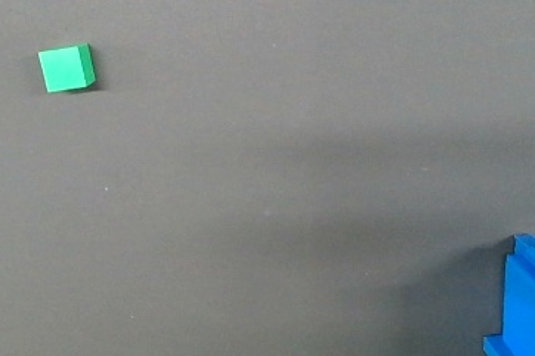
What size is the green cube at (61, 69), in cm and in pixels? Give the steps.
True size ≈ 4.3 cm
Edge pixels: (43, 73), (92, 64)
Size in pixels = √((92 − 43)² + (73 − 64)²) = 50 px
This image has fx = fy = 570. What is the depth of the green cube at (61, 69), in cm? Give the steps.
Distance = focal length × true size ÷ size in pixels = 570 × 4.3 ÷ 50 = 49.0 cm
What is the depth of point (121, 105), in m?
0.54
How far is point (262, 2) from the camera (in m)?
0.51
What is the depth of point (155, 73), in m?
0.53
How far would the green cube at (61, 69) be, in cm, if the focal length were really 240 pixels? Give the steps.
Distance = focal length × true size ÷ size in pixels = 240 × 4.3 ÷ 50 = 20.6 cm
